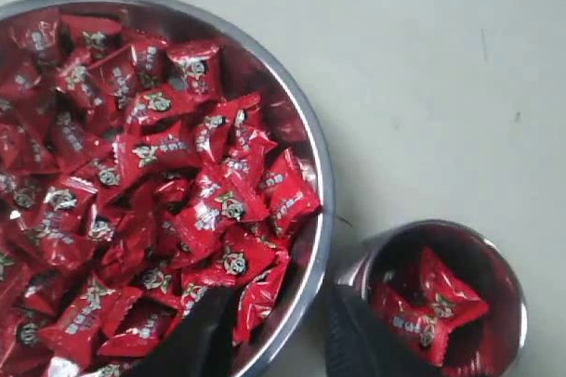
- Which way should the camera turn, right or left, for the red candy at 195,58 to leave the frame before whatever is at the centre of the current view does?
= right
- Scanning the gripper left-to-right across the camera view, does it line up with the red candy at 195,58 before or after crossing where it is now?
= before
